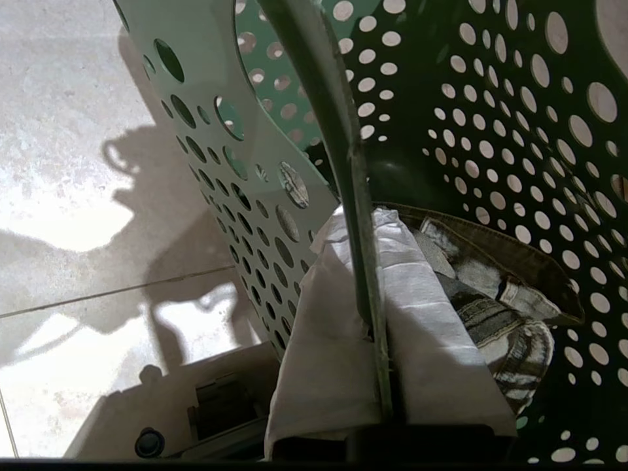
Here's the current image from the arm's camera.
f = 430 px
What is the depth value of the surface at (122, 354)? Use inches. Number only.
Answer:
20.0
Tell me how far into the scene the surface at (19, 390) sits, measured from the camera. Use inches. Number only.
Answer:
18.8
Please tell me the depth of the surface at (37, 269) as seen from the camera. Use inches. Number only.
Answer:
19.0
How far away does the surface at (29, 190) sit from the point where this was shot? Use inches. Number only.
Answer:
18.7
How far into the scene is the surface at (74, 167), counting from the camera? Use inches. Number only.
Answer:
19.2
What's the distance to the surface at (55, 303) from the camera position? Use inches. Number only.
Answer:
19.3
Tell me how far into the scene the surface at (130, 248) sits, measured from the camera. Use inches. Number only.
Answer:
20.2
